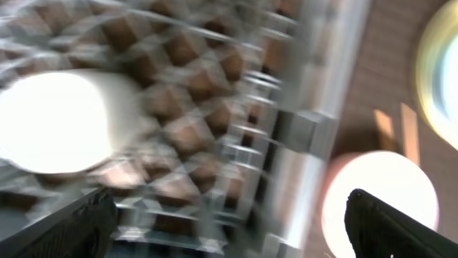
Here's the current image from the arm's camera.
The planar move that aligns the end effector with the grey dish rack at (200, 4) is 2.5 centimeters left and 4.9 centimeters up.
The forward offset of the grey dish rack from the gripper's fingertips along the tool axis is 19.7 centimeters.
